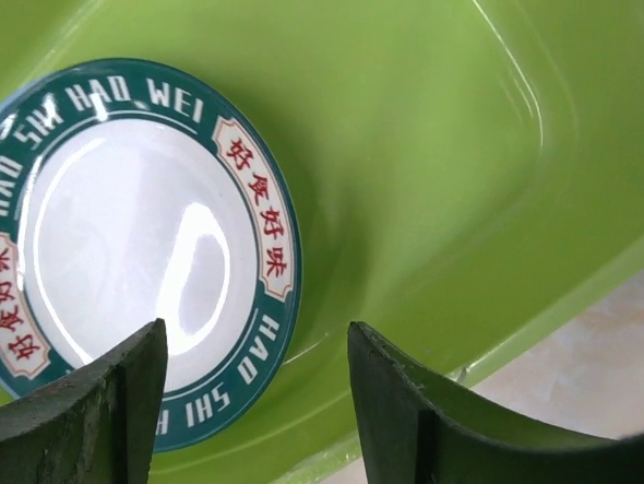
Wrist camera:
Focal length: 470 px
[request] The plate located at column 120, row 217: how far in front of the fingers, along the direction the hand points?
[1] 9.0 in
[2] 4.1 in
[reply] 2
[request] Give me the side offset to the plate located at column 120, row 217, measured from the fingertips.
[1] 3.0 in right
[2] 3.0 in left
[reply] 2
